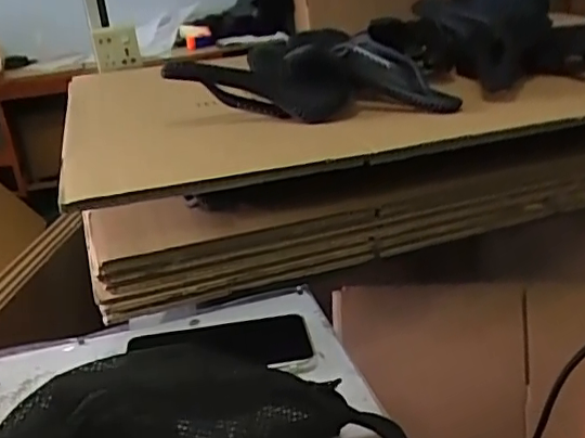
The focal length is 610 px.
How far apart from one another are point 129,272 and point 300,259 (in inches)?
6.78

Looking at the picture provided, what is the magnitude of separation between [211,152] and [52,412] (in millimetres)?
490

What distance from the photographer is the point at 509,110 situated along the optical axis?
70.9 centimetres

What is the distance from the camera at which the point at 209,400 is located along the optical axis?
1.286 feet

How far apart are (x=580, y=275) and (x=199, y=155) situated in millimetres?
582

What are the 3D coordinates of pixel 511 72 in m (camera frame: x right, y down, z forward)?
(0.273, -0.183, 0.764)

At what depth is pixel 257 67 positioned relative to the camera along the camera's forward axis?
2.511 ft

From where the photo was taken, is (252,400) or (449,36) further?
(449,36)

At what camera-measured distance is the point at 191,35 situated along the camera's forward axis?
2.440 meters

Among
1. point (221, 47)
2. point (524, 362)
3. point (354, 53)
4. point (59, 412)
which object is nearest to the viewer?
point (59, 412)

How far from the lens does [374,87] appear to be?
0.733m

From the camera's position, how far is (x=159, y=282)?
602 mm

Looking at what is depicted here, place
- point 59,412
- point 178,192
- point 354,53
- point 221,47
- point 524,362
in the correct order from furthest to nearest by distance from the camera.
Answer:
point 221,47 → point 524,362 → point 354,53 → point 178,192 → point 59,412

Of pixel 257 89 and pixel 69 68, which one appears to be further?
pixel 69 68

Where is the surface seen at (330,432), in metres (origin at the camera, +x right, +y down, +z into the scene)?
(0.025, 0.141, 0.407)

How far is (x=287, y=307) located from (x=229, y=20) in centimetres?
188.9

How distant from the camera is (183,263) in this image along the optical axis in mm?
606

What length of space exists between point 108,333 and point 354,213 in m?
0.274

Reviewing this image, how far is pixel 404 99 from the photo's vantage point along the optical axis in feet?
2.470

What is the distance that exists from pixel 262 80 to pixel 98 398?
1.601 feet

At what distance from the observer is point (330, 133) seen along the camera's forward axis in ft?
2.353

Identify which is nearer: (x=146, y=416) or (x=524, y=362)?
(x=146, y=416)

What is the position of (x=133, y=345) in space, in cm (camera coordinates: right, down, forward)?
(-14.2, 11.3, 55.0)
